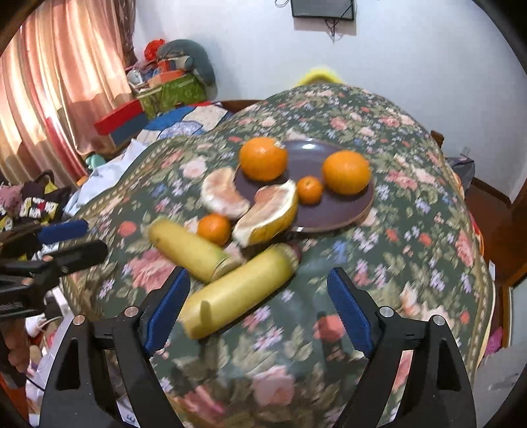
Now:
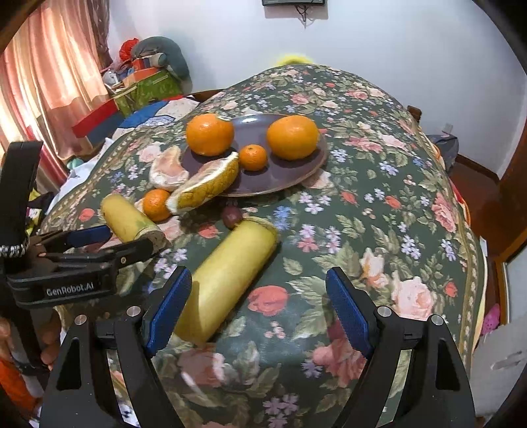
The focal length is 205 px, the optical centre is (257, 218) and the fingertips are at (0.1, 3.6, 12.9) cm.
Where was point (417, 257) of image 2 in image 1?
[441, 289]
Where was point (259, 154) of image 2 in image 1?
[316, 188]
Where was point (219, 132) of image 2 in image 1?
[276, 161]
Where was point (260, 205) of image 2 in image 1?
[317, 239]
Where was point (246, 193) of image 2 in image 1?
[308, 228]
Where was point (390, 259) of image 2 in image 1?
[421, 292]
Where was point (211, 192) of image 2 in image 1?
[280, 228]
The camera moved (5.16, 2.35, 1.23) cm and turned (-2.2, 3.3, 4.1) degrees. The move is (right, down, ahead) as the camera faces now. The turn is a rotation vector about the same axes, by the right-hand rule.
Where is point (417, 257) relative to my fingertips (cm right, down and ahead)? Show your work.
Match in image 1: (441, 289)
Lens distortion: too large to triangulate
Depth by eye ≈ 15.8 cm
Right of the camera ≈ 16.3 cm
Down from the camera ≈ 4.0 cm
Offset = (right, down, depth) − fingertips = (16.3, 4.0, 15.8) − (0.1, 3.6, 12.9) = (16.2, 0.4, 2.9) cm
Between the fingers? no
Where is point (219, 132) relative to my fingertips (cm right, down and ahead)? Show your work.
Match in image 1: (276, 161)
Lens distortion: too large to triangulate
Depth by eye ≈ 23.8 cm
Right of the camera ≈ -4.7 cm
Down from the camera ≈ -10.8 cm
Offset = (right, down, depth) − fingertips = (-4.7, -10.8, 23.8) − (0.1, 3.6, 12.9) = (-4.8, -14.4, 10.9) cm
Between the fingers? no
